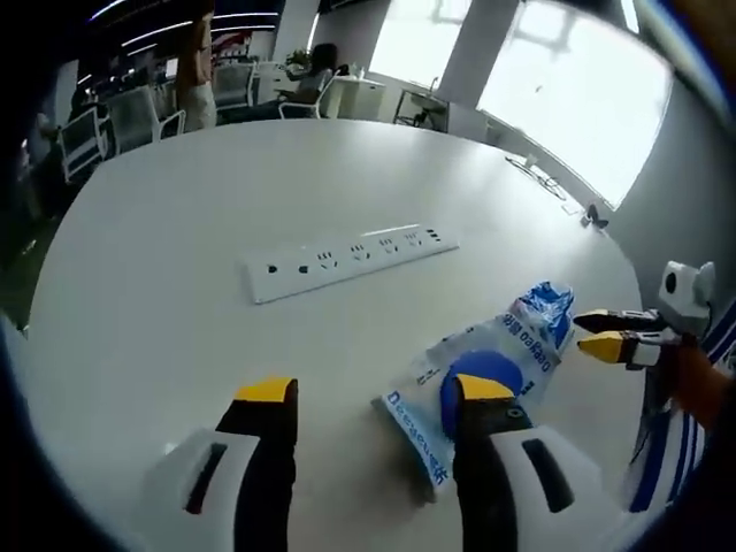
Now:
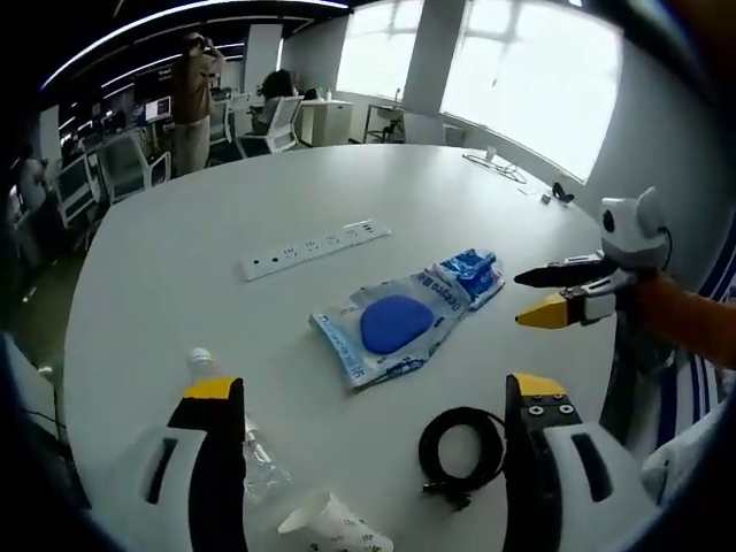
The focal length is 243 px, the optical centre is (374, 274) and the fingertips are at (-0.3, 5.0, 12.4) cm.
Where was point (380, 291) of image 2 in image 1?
[464, 342]
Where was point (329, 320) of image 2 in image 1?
[402, 398]
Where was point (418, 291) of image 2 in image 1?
[504, 341]
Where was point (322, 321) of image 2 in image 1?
[393, 403]
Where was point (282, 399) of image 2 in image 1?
[324, 511]
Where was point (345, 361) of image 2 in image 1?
[427, 468]
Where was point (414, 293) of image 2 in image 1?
[501, 345]
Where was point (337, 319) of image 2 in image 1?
[412, 395]
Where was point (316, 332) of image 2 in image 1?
[381, 418]
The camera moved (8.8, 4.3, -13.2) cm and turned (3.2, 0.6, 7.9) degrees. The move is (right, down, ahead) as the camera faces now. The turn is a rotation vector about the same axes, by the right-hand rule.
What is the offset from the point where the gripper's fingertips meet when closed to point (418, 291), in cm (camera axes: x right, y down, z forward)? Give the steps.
In image 1: (504, 341)
Lens distortion: too large to triangulate
Estimated depth ~ 36.8 cm
Right of the camera = (x - centre x) * depth / focal length = (418 - 374) * 36.8 / 243 = 6.7 cm
Down from the camera = (y - centre y) * depth / focal length = (291 - 274) * 36.8 / 243 = 2.6 cm
From the fingertips = (right, down, depth) - fingertips = (6.7, 2.6, 36.8) - (-0.3, 5.0, 12.4) = (7.0, -2.4, 24.4) cm
Would the fingertips close on that exact spot? no
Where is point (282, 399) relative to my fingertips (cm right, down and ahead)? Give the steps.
In image 1: (324, 511)
Lens distortion: too large to triangulate
Estimated depth ~ 22.8 cm
Right of the camera ~ -10.2 cm
Down from the camera ~ 13.8 cm
From the fingertips = (right, down, depth) - fingertips = (-10.2, 13.8, 22.8) - (-0.3, 5.0, 12.4) = (-9.9, 8.8, 10.4) cm
Would the fingertips close on that exact spot? no
